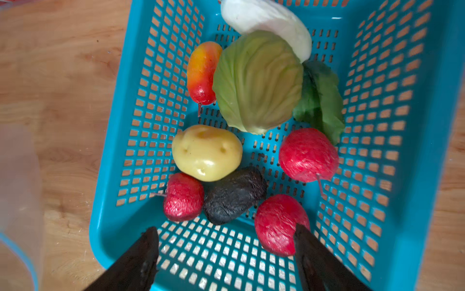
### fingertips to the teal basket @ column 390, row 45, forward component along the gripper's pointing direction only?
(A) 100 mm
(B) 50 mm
(A)

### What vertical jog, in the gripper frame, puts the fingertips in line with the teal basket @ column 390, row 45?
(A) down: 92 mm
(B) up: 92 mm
(B)

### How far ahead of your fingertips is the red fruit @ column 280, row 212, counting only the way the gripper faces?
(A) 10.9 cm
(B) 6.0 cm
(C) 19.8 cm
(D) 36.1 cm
(B)

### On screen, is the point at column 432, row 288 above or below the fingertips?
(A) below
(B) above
(A)

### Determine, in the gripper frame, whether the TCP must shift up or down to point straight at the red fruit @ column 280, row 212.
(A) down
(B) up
(A)

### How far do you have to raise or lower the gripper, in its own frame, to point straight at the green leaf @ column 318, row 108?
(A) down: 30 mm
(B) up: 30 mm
(B)

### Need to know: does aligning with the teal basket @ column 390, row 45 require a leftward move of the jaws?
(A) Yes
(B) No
(B)

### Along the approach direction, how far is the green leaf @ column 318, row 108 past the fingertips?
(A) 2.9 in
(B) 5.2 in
(B)

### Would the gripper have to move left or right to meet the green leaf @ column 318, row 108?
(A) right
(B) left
(A)

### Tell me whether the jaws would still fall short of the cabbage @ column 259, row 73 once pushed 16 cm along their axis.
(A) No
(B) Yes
(A)

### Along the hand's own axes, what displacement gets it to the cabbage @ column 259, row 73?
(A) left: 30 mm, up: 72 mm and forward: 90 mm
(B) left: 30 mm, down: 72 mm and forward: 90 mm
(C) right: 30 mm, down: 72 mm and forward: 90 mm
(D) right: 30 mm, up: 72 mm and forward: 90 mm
(D)

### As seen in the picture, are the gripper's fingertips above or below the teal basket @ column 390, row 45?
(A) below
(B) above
(A)

